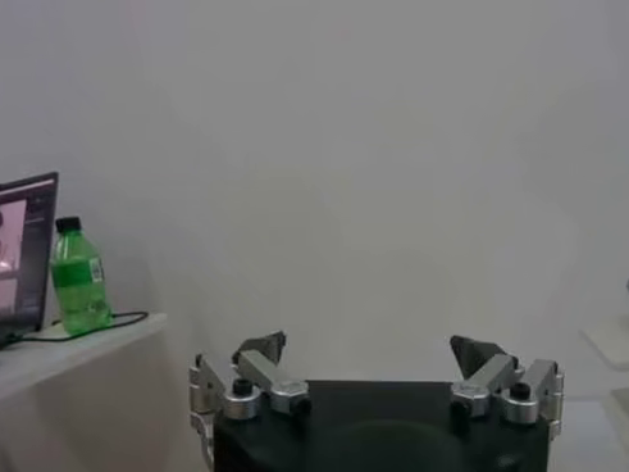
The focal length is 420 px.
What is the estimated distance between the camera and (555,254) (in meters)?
0.561

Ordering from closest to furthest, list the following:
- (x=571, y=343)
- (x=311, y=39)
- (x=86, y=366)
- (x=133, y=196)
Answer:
(x=571, y=343)
(x=311, y=39)
(x=133, y=196)
(x=86, y=366)

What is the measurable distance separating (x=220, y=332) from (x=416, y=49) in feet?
1.936

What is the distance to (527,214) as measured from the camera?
57.1cm

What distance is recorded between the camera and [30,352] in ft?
1.869

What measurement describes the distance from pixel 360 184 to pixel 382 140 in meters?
0.075

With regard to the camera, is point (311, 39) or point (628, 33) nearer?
point (628, 33)

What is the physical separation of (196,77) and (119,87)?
0.173m

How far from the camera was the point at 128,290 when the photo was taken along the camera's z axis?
2.882 feet

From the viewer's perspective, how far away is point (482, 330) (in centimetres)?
61.3

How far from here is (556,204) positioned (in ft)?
1.819

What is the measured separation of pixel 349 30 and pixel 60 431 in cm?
106.7

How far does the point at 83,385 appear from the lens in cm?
97.0

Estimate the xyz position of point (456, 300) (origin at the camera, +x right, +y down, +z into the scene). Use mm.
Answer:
(217, 98, 624)

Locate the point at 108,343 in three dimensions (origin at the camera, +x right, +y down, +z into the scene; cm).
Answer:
(-26.8, 14.0, 57.5)

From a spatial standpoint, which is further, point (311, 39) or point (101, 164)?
point (101, 164)

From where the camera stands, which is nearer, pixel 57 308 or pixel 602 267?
pixel 602 267

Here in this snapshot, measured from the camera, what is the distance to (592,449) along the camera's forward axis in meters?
0.453

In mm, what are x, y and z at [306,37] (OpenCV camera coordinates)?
(-11, -313, 670)

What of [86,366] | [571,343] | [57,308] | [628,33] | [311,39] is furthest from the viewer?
[86,366]

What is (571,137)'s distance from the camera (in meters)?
0.538

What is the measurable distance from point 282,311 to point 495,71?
1.660 feet

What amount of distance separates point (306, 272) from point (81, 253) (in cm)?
33.2
